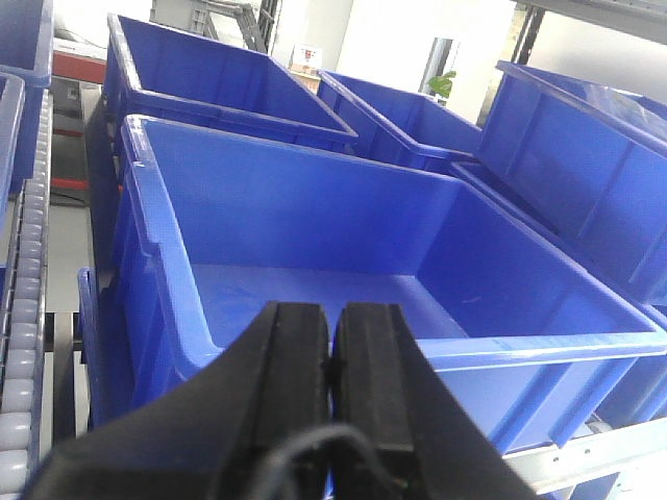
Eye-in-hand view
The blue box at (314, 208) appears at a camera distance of 0.658 metres.
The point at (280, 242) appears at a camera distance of 0.658 metres.
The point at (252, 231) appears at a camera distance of 0.631 metres.
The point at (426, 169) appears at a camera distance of 0.920 metres.
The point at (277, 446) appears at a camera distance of 0.072 metres.
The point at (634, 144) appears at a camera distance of 0.648 metres.
